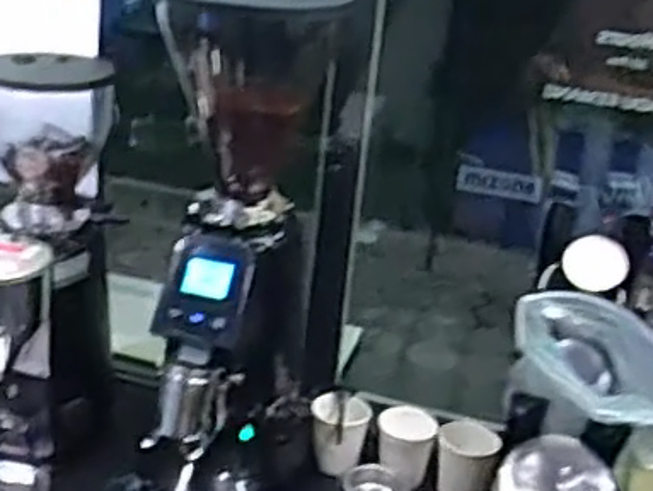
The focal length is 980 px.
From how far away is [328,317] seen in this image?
1.293m

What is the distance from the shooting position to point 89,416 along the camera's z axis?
119.4 cm

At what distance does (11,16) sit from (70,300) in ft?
1.329

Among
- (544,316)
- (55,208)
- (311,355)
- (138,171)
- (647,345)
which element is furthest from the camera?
(138,171)

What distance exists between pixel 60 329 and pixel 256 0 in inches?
17.22

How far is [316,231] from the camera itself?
125.1 cm

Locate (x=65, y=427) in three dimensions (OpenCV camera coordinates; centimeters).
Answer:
(-30.6, 21.2, 114.5)

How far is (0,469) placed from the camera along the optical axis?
115.4 cm

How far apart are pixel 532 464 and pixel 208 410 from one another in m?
0.331

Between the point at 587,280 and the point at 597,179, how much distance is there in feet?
1.144

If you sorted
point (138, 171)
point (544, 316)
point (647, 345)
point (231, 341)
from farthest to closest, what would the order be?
point (138, 171) > point (231, 341) > point (544, 316) > point (647, 345)

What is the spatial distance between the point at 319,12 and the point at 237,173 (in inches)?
7.59

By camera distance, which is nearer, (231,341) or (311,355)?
(231,341)

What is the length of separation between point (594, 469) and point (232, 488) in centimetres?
40.1

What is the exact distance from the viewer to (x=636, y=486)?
3.661 feet

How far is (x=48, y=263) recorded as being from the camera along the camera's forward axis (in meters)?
1.054

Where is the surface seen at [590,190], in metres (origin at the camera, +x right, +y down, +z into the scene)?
(0.328, -0.070, 1.255)

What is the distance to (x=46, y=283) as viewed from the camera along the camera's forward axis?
1.057 meters

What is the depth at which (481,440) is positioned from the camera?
3.801 feet

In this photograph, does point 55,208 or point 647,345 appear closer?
point 647,345

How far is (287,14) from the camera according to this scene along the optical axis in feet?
3.181

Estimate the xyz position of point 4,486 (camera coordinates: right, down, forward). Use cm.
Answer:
(-38.1, 28.5, 115.4)
